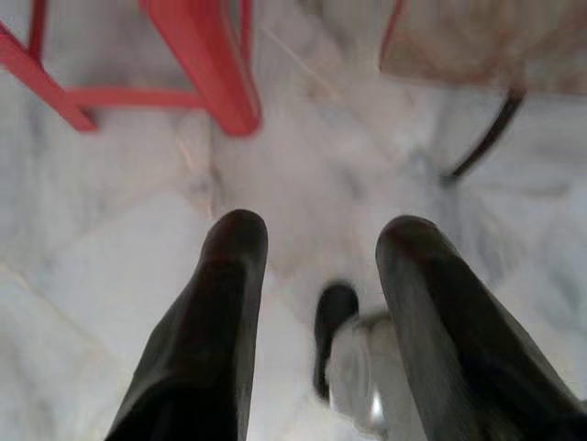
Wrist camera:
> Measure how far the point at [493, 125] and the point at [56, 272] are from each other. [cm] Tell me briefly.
approx 73.6 centimeters
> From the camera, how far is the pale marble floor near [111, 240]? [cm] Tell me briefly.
63.6 centimeters from the camera.
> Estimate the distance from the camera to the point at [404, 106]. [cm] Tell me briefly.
Roughly 68.2 centimeters from the viewpoint.
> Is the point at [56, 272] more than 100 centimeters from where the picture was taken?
No.
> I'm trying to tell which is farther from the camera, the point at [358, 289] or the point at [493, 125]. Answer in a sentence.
The point at [358, 289] sits farther back.
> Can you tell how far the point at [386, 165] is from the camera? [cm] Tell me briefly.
Roughly 67.0 centimeters.
